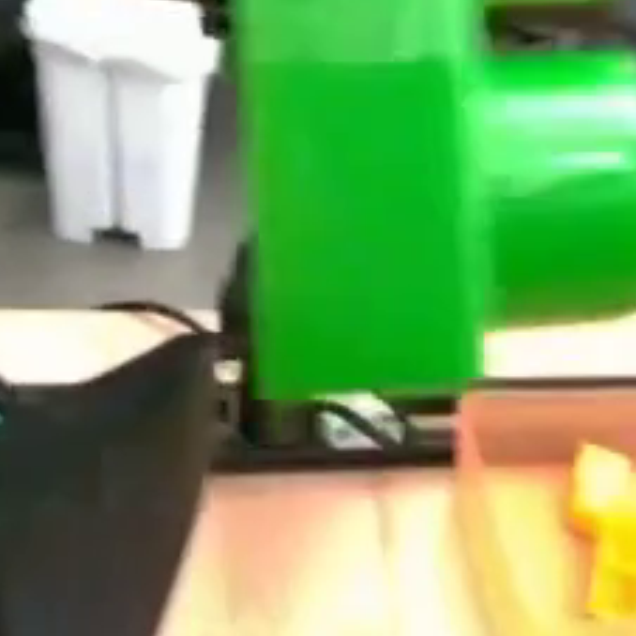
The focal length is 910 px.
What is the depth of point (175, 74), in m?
2.110
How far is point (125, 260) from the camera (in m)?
2.284
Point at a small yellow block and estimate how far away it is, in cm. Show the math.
Pixel: (600, 465)
Edge pixels: (593, 534), (604, 447)
Size in the image = √((604 - 593)² + (534 - 447)²) = 88 px
Actual size ≈ 6.1 cm
Distance from the camera = focal length × actual size / size in the image = 910 × 6.1 / 88 = 63.1 cm
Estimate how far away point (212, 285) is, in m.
2.237
